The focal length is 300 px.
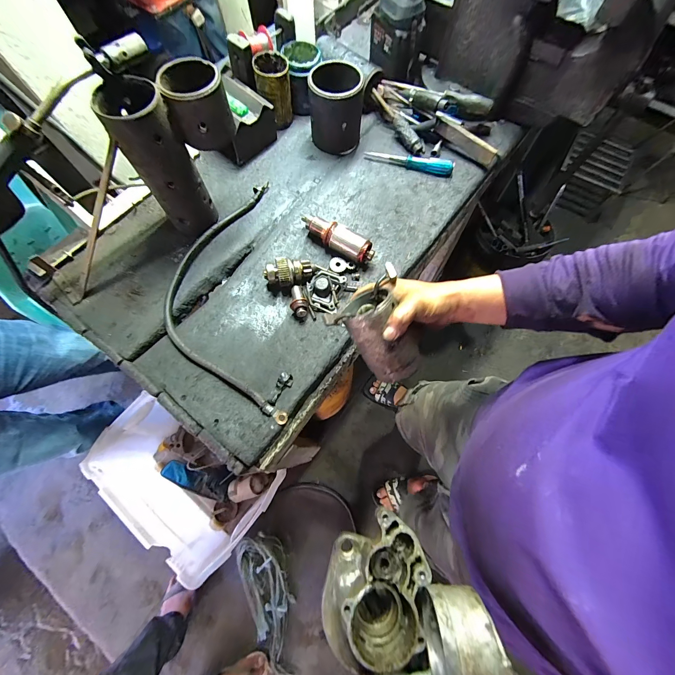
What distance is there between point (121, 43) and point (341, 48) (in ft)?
1.659

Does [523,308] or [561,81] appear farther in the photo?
[561,81]

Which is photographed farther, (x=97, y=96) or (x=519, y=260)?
(x=519, y=260)

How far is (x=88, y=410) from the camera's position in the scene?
108.6cm

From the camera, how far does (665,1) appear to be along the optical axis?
47.6 centimetres

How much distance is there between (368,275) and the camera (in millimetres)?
591

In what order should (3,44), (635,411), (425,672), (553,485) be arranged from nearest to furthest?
1. (635,411)
2. (553,485)
3. (425,672)
4. (3,44)

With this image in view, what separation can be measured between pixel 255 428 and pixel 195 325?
0.725ft

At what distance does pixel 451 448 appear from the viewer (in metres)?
0.511

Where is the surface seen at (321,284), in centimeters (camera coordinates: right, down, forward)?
(-3.1, -10.0, 56.0)

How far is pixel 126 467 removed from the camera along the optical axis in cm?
106.7

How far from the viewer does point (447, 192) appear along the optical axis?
25.75 inches

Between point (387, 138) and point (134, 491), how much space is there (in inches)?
52.68

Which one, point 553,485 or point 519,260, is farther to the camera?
point 519,260

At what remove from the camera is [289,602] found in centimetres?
105.7

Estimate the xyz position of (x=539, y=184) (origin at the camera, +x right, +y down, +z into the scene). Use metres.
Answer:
(1.033, -0.779, 1.515)

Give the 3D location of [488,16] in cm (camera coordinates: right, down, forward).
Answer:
(29.7, -63.3, 58.5)

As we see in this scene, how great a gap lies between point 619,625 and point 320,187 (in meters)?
0.726

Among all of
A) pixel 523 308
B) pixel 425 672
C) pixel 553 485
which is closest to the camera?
pixel 553 485

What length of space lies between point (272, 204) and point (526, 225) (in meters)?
1.100

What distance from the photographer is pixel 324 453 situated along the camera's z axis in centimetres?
126.6

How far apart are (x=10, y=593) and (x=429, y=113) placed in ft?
7.690

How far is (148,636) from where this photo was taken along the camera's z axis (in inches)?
35.65
